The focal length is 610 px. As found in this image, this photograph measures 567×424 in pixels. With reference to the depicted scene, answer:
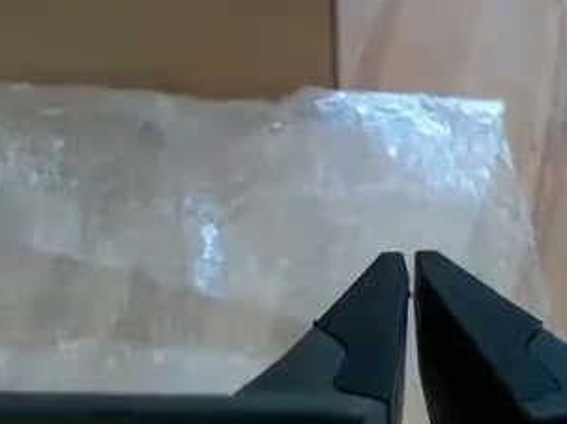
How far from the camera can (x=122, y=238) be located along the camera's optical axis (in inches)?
12.14

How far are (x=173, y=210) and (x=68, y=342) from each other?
77 millimetres

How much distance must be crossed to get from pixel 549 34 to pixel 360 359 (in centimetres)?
31.8

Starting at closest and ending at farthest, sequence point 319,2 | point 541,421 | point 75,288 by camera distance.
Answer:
point 541,421
point 319,2
point 75,288

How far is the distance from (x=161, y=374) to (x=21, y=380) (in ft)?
0.206

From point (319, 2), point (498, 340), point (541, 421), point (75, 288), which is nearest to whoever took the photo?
point (541, 421)

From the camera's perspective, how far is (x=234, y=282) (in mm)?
293

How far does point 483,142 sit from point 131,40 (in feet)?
0.591

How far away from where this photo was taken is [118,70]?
31.0 centimetres

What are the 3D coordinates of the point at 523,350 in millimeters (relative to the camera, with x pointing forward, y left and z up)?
(67, -27, -16)

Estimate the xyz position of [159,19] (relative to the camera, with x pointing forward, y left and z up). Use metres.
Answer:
(0.270, 0.054, 0.085)

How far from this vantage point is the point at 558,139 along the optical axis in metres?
0.301

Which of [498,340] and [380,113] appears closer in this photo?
[498,340]

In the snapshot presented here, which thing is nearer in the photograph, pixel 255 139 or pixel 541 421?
pixel 541 421

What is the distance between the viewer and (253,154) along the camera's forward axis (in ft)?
1.041

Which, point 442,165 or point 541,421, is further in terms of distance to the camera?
point 442,165

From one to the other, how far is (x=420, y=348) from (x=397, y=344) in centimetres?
2.8

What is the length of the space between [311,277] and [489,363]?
0.225 meters

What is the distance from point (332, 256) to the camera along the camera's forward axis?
0.956 feet

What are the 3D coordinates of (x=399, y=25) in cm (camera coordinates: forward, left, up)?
(34.1, -6.7, 10.8)

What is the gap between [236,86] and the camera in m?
0.309

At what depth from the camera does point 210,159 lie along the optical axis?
31.8cm

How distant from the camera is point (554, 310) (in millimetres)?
268
